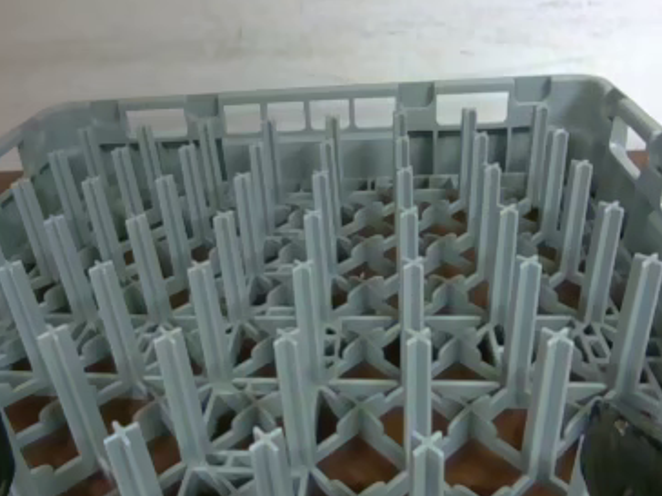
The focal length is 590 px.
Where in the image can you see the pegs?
[410, 262]

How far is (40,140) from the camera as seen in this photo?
0.525 m

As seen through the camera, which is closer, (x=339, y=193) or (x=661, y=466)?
(x=661, y=466)

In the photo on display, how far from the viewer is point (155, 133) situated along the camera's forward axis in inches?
22.92

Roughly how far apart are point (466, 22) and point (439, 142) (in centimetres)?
12.3

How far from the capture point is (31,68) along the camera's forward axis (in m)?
0.617

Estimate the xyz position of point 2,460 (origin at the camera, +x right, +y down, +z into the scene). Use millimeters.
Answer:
(-52, 34, 92)

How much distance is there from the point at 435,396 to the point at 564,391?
0.082 m

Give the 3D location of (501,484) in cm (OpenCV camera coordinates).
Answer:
(8.0, 11.1, 28.6)

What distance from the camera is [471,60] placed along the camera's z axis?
0.578m

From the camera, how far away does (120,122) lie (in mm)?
558

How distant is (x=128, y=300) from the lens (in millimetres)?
418

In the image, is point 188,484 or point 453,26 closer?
point 188,484

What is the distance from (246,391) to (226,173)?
29.0cm

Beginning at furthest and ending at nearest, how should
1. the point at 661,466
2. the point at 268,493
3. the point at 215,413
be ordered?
the point at 215,413 → the point at 268,493 → the point at 661,466

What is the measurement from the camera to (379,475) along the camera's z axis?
30.0 centimetres

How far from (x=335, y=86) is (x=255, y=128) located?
97 millimetres

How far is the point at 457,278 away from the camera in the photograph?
1.307ft
